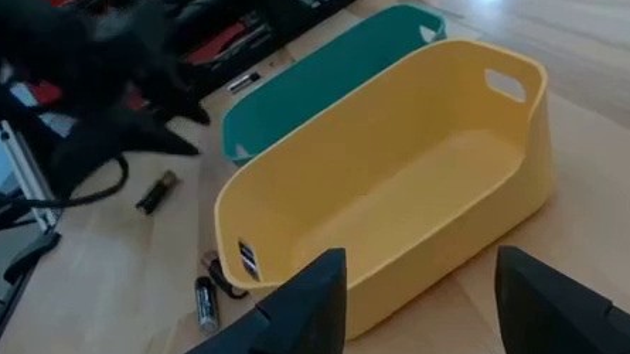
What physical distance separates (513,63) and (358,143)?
0.308 feet

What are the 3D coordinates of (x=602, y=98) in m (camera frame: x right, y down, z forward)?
(0.155, -0.043, 0.232)

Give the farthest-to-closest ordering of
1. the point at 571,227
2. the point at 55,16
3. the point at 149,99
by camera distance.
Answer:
the point at 149,99 → the point at 55,16 → the point at 571,227

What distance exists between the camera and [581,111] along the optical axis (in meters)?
0.234

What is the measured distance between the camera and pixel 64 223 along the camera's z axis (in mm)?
554

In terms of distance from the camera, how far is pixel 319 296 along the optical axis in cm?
7.8

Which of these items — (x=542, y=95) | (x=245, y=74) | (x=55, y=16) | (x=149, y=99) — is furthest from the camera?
(x=245, y=74)

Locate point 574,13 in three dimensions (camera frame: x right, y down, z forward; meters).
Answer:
(0.186, -0.118, 0.311)

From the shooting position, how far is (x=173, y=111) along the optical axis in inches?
18.55

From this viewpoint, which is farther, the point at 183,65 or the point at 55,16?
the point at 183,65

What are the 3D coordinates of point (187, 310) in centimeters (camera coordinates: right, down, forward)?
(-7.7, 8.3, 29.4)

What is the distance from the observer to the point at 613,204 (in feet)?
0.595

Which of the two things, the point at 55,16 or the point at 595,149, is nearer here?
the point at 595,149

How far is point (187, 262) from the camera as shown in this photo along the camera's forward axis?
33.8 centimetres

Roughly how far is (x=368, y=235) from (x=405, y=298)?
0.061 meters

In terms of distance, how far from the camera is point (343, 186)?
0.264m

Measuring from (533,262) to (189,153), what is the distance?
40.2 centimetres

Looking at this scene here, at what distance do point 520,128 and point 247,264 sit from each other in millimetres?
146

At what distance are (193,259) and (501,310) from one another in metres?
0.277

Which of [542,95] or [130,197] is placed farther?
[130,197]

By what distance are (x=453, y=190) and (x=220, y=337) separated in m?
0.190

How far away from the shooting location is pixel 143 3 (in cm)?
38.5

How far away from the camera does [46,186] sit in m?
0.598
